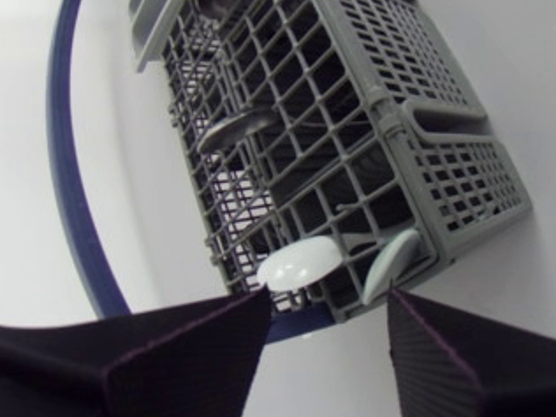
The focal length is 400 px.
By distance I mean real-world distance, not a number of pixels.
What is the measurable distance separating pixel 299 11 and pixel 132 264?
0.651 meters

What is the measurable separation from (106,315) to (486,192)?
0.537 ft

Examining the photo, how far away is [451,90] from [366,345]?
0.717 feet

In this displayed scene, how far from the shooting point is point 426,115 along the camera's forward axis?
0.163 m

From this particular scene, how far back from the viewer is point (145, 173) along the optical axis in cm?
67.8

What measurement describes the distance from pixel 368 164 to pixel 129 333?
0.354 feet

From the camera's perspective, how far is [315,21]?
6.31 inches

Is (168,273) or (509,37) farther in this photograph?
(168,273)

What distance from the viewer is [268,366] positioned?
0.446 meters

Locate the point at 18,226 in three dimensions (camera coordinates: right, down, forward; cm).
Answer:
(-47.8, 3.6, 61.6)

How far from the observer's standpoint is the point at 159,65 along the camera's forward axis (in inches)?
23.45

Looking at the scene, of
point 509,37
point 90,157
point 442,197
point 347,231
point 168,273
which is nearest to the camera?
point 442,197

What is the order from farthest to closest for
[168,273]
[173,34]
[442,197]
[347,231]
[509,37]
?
[168,273]
[173,34]
[509,37]
[347,231]
[442,197]

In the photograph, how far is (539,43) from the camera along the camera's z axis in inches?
6.92

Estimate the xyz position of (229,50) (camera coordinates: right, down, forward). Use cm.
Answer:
(-2.9, -8.5, 20.5)

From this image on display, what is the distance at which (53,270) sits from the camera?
62.4 cm

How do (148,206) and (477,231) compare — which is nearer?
(477,231)

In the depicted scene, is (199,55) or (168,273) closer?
(199,55)

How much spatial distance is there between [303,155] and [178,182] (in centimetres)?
42.7

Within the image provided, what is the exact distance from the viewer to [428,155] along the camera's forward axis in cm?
14.3

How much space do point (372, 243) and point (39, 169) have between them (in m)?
0.738

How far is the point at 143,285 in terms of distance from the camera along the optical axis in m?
0.705

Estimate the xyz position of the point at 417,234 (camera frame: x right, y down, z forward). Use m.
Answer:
(0.046, 0.009, 0.126)
